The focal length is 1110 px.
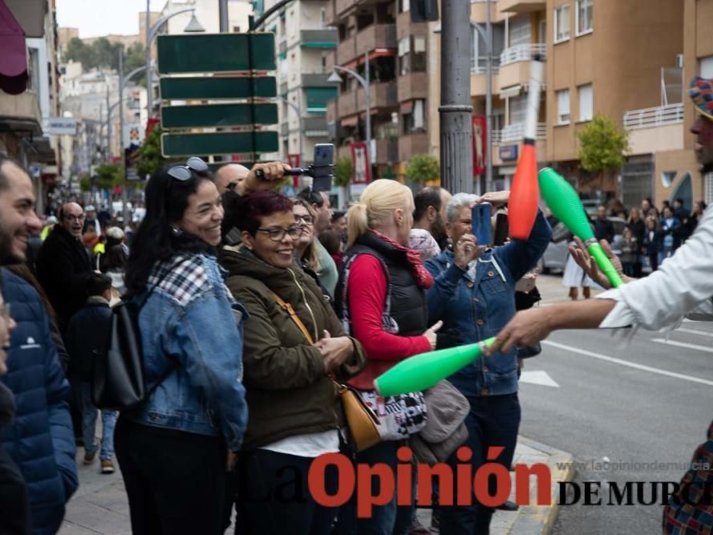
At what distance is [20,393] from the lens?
3470mm

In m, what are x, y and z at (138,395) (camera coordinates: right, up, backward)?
(-0.79, -0.46, -4.02)

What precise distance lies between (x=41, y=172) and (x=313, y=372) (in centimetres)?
3989

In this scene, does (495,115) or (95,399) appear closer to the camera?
(95,399)

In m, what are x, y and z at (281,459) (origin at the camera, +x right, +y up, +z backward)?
(-0.30, -0.76, -4.42)

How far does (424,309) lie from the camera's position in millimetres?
5563

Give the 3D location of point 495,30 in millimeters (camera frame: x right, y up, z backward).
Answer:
(6300, 10743, -50596)

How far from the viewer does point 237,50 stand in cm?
1009

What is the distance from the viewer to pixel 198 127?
10.5 meters

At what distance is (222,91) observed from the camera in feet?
33.6

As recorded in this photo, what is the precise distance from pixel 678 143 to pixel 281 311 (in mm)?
32697

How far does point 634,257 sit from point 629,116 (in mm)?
13633

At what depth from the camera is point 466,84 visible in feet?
25.0

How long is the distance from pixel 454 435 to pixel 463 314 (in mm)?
701

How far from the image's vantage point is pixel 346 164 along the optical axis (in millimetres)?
62969

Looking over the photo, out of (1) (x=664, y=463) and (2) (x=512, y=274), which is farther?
(1) (x=664, y=463)

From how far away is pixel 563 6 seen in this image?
43128 millimetres

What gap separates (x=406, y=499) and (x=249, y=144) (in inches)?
217

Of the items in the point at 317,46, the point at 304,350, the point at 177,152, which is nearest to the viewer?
the point at 304,350

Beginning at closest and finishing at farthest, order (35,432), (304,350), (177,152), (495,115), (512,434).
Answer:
1. (35,432)
2. (304,350)
3. (512,434)
4. (177,152)
5. (495,115)

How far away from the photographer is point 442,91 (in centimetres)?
759

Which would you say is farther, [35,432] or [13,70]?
[13,70]

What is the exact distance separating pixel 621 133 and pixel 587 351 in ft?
75.2
